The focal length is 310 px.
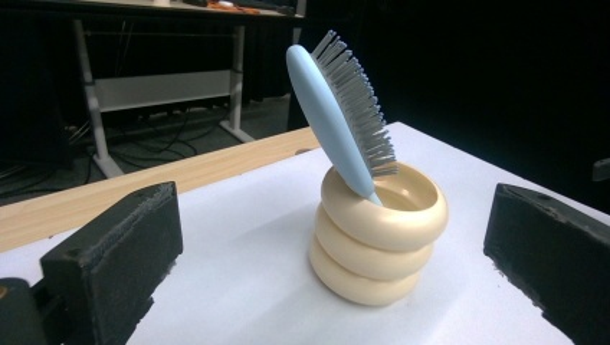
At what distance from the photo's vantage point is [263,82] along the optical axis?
235.6cm

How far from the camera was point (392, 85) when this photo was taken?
4.172ft

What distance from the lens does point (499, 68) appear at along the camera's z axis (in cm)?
102.3

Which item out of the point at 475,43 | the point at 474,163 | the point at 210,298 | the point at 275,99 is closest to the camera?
the point at 210,298

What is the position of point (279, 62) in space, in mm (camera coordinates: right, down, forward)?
(-191, -832, 2354)

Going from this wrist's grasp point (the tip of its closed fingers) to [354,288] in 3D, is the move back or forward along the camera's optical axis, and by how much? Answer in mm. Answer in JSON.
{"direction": "forward", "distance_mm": 136}

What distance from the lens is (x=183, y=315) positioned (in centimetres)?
23.2

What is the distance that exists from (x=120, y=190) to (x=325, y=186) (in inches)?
10.24

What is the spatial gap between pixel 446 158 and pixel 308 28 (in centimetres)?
106.1

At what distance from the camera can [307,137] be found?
1.882 ft

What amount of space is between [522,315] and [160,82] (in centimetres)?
164.3

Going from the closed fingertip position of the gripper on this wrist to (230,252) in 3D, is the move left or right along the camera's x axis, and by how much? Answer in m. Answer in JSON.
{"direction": "left", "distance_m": 0.079}

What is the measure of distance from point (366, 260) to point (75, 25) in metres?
1.448

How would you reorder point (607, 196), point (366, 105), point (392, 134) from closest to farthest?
point (366, 105)
point (392, 134)
point (607, 196)

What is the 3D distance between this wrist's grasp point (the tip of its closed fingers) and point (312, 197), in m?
0.271

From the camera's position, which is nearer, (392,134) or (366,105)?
(366,105)

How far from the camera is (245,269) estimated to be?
0.277 metres

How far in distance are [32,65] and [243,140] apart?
0.987 metres

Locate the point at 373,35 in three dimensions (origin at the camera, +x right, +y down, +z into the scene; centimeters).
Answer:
(31.4, -63.4, 143.4)

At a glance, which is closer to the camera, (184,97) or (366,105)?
(366,105)

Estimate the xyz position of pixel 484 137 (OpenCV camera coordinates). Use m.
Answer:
(0.563, -0.112, 0.978)

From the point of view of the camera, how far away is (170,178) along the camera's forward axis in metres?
0.398

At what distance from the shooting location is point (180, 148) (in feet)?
5.535

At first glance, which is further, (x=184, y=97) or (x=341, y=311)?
(x=184, y=97)

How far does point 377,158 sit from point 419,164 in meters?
0.332

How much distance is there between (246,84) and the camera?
2.255 metres

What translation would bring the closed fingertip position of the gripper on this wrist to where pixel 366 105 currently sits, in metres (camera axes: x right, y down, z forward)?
(0.026, -0.046, 0.068)
